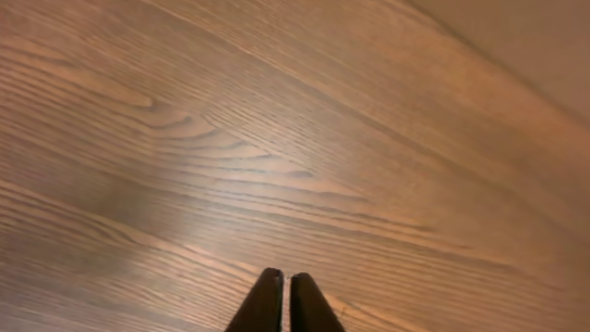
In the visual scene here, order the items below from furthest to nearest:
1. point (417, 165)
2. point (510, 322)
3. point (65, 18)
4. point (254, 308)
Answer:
point (510, 322)
point (417, 165)
point (65, 18)
point (254, 308)

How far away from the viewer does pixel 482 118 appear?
1.610ft

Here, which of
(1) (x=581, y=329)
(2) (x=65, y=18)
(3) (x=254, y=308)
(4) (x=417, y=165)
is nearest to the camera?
(3) (x=254, y=308)

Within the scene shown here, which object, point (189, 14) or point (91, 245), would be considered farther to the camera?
point (189, 14)

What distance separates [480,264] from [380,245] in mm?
164

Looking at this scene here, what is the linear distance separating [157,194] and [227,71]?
0.15m

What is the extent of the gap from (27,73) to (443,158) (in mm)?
470

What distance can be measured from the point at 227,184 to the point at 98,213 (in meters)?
0.12

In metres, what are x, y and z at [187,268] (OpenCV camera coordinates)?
(-0.109, 0.104, 0.356)

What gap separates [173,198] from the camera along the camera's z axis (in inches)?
13.85

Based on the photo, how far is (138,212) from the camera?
1.118 feet

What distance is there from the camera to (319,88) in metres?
0.41

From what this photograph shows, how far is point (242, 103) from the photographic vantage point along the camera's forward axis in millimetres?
377

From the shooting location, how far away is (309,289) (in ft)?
0.27

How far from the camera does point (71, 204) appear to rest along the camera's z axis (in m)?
0.32

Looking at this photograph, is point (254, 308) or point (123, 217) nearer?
point (254, 308)

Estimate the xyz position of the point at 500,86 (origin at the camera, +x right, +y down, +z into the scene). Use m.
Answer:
(0.292, -0.114, 0.502)

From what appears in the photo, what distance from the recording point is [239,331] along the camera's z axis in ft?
0.20

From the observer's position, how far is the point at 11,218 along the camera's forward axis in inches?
12.02

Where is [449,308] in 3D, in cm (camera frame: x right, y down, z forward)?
(20.4, 18.9, 46.9)

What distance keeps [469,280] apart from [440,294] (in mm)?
52

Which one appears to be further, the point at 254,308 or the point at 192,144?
the point at 192,144

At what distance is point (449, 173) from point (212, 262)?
322 millimetres
